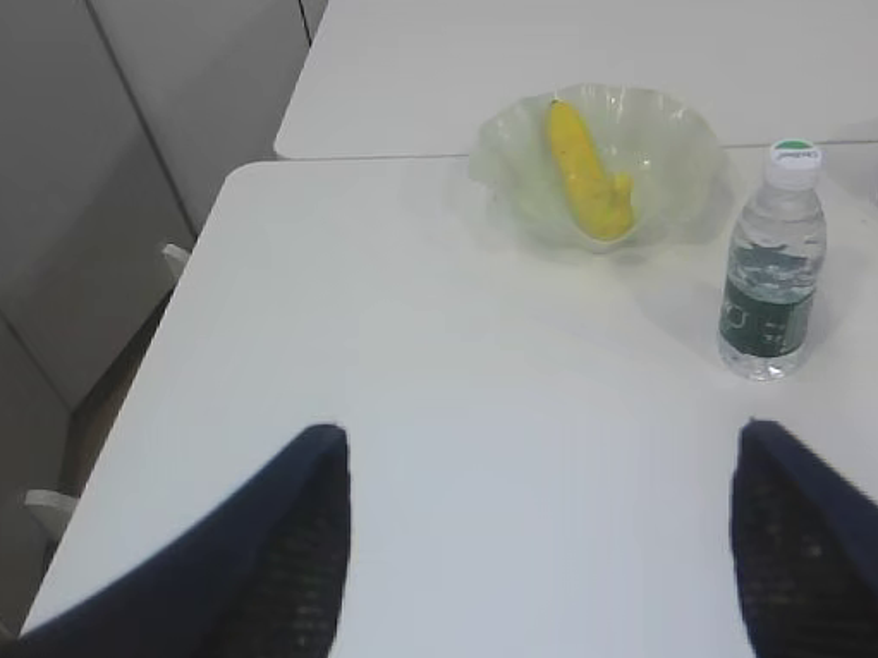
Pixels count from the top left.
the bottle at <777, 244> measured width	56 mm.
